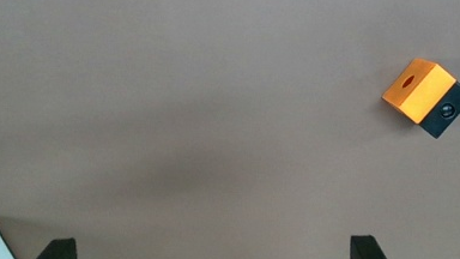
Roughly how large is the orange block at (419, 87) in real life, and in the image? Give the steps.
True span ~ 7.2 cm
Edges: (399, 111), (439, 66)
Span in pixels = sqrt((439 - 399)**2 + (111 - 66)**2) = 60 px
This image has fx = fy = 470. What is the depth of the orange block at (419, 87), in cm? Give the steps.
Distance = focal length * true span / span in pixels = 470 * 7.2 / 60 = 56.4 cm
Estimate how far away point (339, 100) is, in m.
0.64
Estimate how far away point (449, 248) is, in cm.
67.6
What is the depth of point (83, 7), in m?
0.62
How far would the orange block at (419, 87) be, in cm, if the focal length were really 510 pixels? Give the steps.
Distance = focal length * true span / span in pixels = 510 * 7.2 / 60 = 61.2 cm
